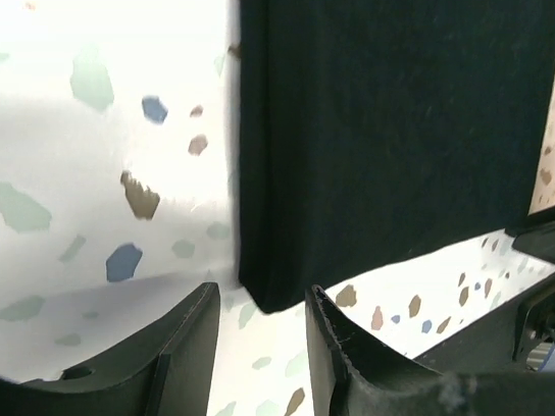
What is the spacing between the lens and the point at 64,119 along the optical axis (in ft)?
0.406

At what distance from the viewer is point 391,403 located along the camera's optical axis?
0.137 ft

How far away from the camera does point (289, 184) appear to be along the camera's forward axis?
0.173m

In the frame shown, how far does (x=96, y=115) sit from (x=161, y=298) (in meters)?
0.073

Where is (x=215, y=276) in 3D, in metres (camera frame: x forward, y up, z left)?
(0.172, -0.030, 0.027)

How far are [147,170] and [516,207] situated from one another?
27.5 centimetres

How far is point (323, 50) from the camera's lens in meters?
0.167

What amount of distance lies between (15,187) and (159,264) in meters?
0.056

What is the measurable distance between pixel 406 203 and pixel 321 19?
105 millimetres

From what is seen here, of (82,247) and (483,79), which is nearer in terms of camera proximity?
(82,247)

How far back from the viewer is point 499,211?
28.5 cm

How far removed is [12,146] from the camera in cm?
11.8

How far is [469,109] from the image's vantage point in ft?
0.762

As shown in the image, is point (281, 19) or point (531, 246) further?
point (531, 246)

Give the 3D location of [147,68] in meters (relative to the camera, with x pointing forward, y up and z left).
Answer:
(0.134, 0.046, 0.043)

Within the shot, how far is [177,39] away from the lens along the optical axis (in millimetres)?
137

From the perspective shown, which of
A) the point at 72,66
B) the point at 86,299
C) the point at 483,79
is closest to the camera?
the point at 72,66

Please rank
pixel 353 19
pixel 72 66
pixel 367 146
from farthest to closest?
pixel 367 146
pixel 353 19
pixel 72 66

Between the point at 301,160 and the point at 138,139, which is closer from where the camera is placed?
the point at 138,139

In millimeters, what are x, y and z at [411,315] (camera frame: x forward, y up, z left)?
(280, -77, -96)

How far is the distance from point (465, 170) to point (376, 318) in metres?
0.109

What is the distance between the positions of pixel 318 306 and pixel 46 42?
10.9cm

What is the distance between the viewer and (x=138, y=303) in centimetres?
15.4
